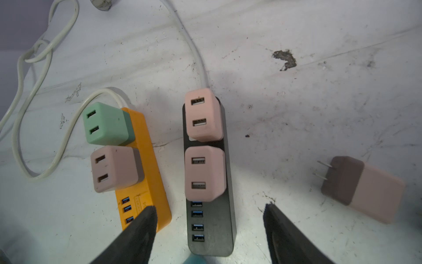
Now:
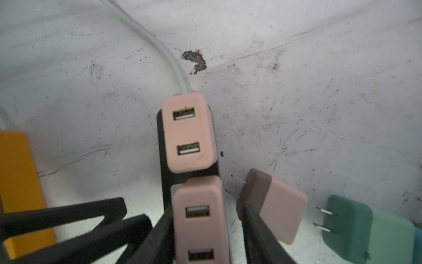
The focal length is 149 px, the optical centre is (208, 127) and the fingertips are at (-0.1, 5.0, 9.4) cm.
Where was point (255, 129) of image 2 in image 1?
[347, 122]
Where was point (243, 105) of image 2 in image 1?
[334, 99]
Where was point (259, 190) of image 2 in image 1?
[351, 173]
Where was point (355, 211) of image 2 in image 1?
out of view
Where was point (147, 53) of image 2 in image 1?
[240, 53]
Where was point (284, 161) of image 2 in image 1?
[379, 153]
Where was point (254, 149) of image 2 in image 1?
[346, 139]
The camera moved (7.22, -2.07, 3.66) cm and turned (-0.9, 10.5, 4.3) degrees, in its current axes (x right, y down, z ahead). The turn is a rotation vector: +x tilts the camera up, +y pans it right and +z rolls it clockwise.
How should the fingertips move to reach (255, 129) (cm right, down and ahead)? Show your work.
In image 1: (347, 122)
Lens distortion: small
With the camera's turn undone = (347, 122) rotated by (0.9, -10.5, -4.3) degrees = (302, 112)
Disparity in x = 302 - 255 = 47 px
Pixels from centre = 302 - 208 = 94 px
Depth = (focal length · move right - pixels from centre · move ahead) / disparity = (149 · 7.22 - 94 · 3.66) / 47 = (1075.78 - 344.04) / 47 = 731.74 / 47 = 15.6 cm
Right of the camera = (x - centre x) · depth / focal length = (255 - 208) · 15.6 / 149 = 4.9 cm
Down from the camera = (y - centre y) · depth / focal length = (129 - 127) · 15.6 / 149 = 0.2 cm
Offset = (right, down, depth) - fingertips = (4.9, 0.2, 15.6) - (-0.1, 5.0, 9.4) = (5.0, -4.8, 6.2) cm
Between the fingers? no
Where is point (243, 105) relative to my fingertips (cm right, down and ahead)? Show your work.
In image 1: (334, 99)
Lens distortion: small
With the camera's turn undone = (334, 99) rotated by (0.9, -10.5, -4.3) degrees = (291, 93)
Disparity in x = 291 - 243 = 48 px
Pixels from centre = 291 - 208 = 83 px
Depth = (focal length · move right - pixels from centre · move ahead) / disparity = (149 · 7.22 - 83 · 3.66) / 48 = (1075.78 - 303.78) / 48 = 772 / 48 = 16.1 cm
Right of the camera = (x - centre x) · depth / focal length = (243 - 208) · 16.1 / 149 = 3.8 cm
Down from the camera = (y - centre y) · depth / focal length = (105 - 127) · 16.1 / 149 = -2.4 cm
Offset = (right, down, depth) - fingertips = (3.8, -2.4, 16.1) - (-0.1, 5.0, 9.4) = (3.9, -7.4, 6.7) cm
Between the fingers? no
